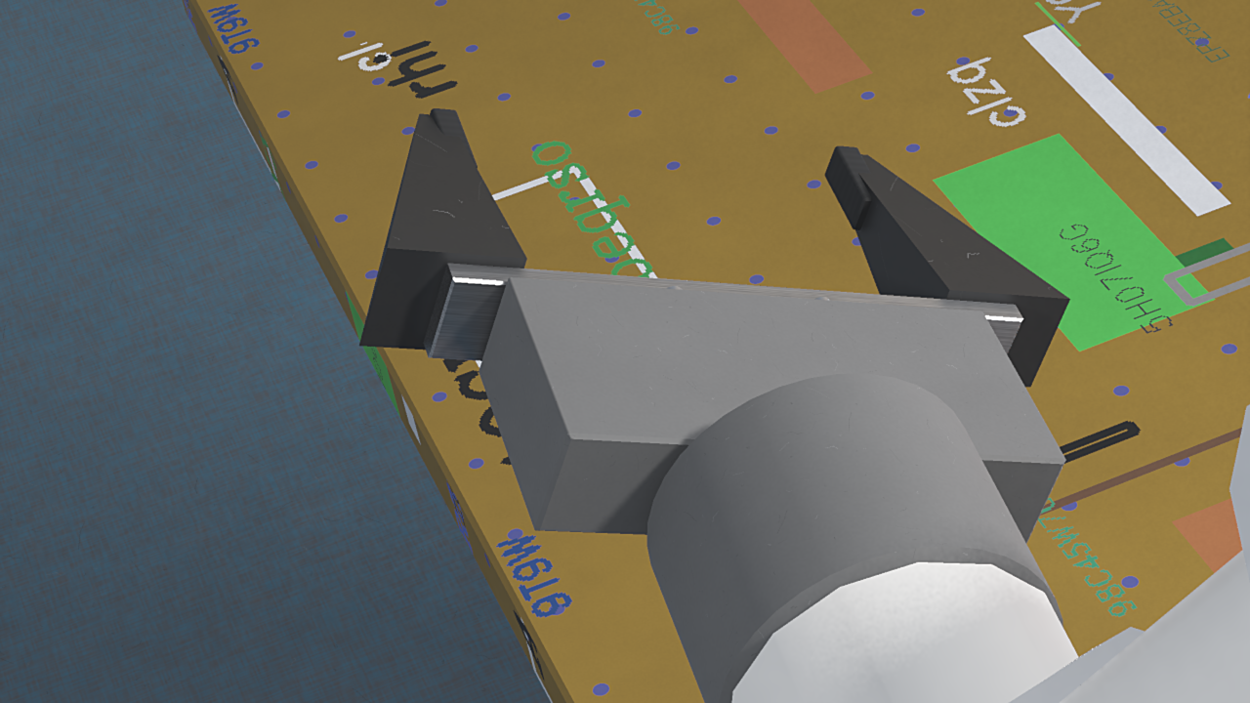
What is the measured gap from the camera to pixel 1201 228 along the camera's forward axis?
1117 millimetres

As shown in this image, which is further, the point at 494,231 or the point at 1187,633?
the point at 494,231

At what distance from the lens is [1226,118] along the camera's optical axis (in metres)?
1.166

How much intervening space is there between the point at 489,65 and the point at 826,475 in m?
0.738

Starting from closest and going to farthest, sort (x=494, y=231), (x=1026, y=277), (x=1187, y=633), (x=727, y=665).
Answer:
(x=1187, y=633) < (x=727, y=665) < (x=494, y=231) < (x=1026, y=277)

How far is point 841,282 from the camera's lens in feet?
3.695

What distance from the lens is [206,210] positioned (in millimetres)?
2701

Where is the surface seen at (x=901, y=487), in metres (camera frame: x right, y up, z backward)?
(0.051, -0.025, -0.556)

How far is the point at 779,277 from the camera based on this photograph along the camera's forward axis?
1.135 metres

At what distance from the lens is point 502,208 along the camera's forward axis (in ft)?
3.926

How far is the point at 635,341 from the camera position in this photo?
1.992 ft

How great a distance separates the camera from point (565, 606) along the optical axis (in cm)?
101.6

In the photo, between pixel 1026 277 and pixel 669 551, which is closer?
pixel 669 551

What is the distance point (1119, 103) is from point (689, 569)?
655 mm

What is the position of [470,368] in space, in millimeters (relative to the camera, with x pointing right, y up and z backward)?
(-57, -6, -1122)

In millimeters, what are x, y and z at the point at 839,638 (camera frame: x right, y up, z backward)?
(38, -50, -533)

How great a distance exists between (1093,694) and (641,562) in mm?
556

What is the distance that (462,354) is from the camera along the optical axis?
2.046ft

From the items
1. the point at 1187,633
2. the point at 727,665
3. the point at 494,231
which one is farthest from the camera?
the point at 494,231

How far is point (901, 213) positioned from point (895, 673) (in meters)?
0.186

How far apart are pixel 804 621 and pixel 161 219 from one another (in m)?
2.213

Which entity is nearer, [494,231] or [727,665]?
[727,665]

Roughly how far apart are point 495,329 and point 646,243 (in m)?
0.548
